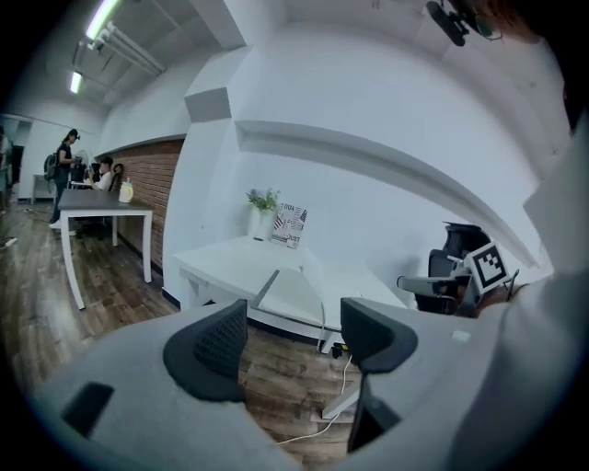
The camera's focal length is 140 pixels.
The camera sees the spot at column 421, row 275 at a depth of 80.9 centimeters.
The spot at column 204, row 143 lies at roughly 74.1 centimeters from the camera.
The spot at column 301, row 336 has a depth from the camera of 95.3 centimeters.
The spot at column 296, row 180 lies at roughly 86.9 centimeters from the camera.
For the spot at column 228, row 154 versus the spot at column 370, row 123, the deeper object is the spot at column 228, row 154.
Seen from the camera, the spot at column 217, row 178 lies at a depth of 78.5 centimeters.
